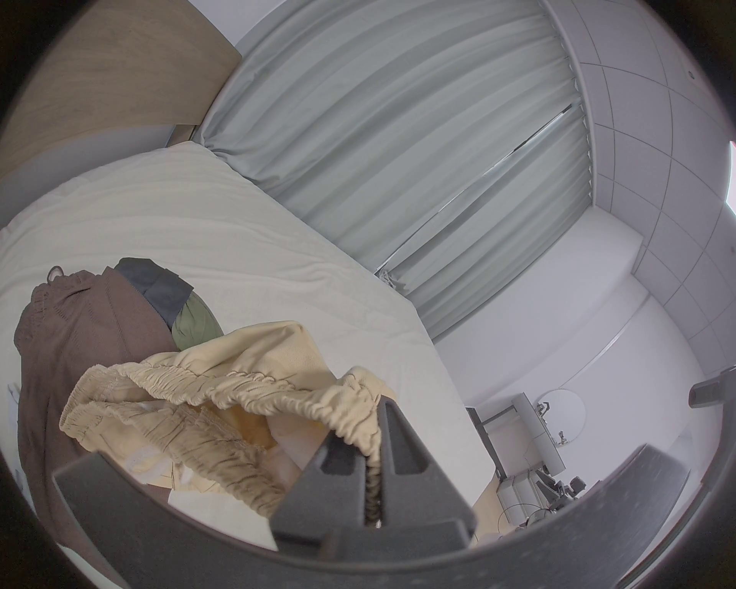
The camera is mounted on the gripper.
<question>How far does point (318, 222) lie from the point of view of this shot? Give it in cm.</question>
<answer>116.7 cm</answer>
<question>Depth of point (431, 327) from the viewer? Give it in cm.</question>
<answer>210.5 cm</answer>
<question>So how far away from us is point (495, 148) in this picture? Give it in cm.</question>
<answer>101.2 cm</answer>
